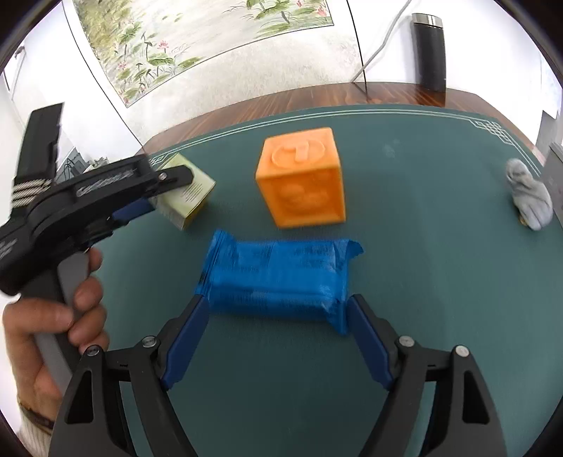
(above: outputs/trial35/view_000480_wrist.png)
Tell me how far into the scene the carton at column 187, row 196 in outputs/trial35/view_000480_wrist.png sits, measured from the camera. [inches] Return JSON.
{"estimate_in": 6.7}
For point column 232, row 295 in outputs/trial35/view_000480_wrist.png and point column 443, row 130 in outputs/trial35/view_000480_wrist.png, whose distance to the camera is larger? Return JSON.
{"estimate": "point column 443, row 130 in outputs/trial35/view_000480_wrist.png"}
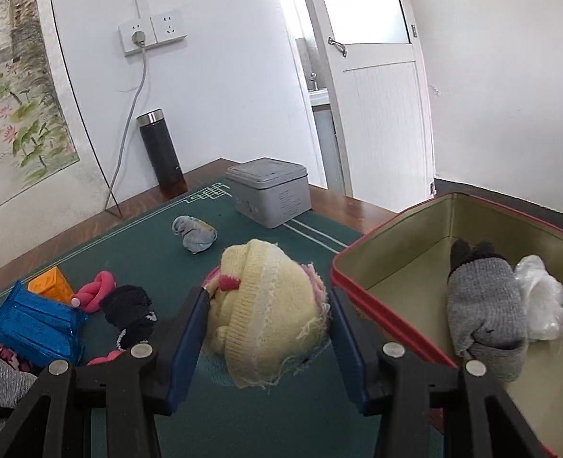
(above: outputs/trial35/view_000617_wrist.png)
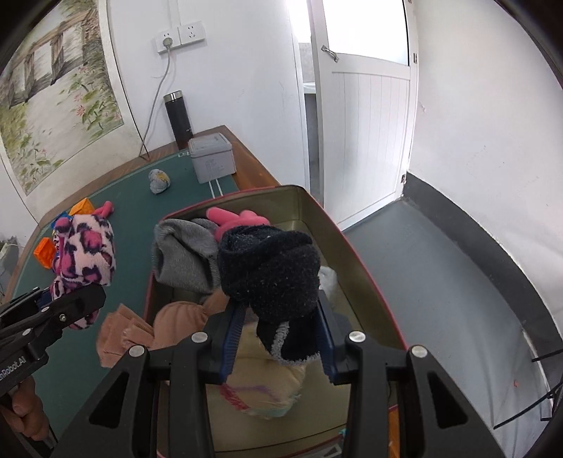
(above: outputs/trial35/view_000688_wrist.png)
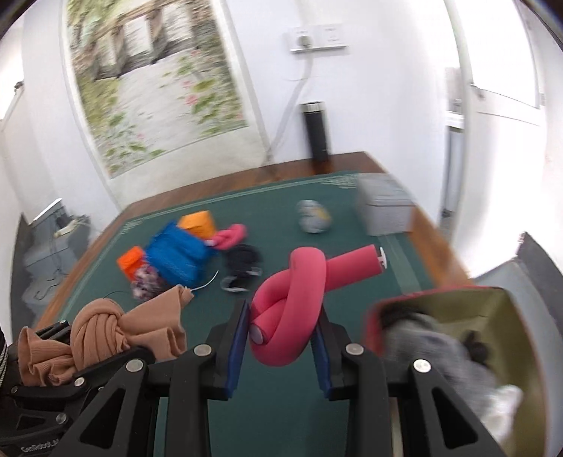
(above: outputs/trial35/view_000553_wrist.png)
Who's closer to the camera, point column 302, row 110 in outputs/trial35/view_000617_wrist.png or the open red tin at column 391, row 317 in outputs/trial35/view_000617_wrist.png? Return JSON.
{"estimate": "open red tin at column 391, row 317 in outputs/trial35/view_000617_wrist.png"}
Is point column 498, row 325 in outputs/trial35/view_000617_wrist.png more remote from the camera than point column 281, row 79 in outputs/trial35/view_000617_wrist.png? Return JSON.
{"estimate": false}
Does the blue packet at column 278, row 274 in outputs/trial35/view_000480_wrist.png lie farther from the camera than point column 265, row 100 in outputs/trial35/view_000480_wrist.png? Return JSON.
{"estimate": false}
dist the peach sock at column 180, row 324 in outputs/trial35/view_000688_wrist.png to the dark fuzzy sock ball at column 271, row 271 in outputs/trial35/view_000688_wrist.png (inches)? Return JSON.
{"estimate_in": 3.1}
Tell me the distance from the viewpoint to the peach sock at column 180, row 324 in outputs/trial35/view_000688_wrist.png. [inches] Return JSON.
{"estimate_in": 4.8}
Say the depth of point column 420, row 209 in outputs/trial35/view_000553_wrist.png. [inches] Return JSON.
{"estimate_in": 15.5}
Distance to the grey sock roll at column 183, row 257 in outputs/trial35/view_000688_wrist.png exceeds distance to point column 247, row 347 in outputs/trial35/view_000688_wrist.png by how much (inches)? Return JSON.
{"estimate_in": 1.7}
